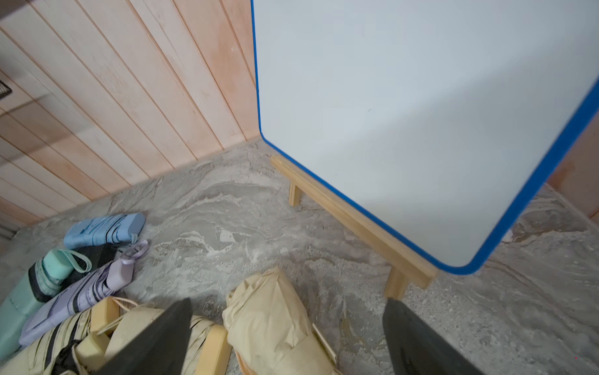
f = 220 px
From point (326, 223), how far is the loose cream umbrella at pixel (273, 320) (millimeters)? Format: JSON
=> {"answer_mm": 148}
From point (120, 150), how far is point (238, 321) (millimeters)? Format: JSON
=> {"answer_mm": 519}
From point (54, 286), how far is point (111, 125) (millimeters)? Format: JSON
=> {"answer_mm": 312}
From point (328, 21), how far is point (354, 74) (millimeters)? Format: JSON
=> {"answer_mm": 48}
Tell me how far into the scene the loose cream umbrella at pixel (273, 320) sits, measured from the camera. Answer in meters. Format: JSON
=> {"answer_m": 0.217}
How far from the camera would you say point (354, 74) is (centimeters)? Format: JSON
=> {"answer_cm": 17.8}
